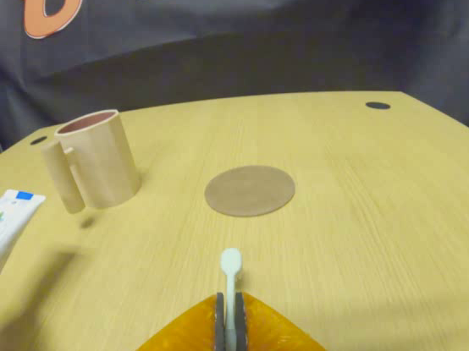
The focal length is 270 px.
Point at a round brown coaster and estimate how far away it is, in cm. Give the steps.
Position in the image: (247, 191)
Endpoints: (205, 191), (295, 191)
Size in the image = 295 − 205 = 90 px
Real size ≈ 9.7 cm
Distance = focal length × real size ÷ size in the image = 270 × 9.7 ÷ 90 = 29.1 cm
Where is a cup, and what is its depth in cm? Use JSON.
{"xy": [89, 155], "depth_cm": 26.2}
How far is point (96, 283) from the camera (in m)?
0.194
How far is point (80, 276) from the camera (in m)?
0.201
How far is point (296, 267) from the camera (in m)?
0.192
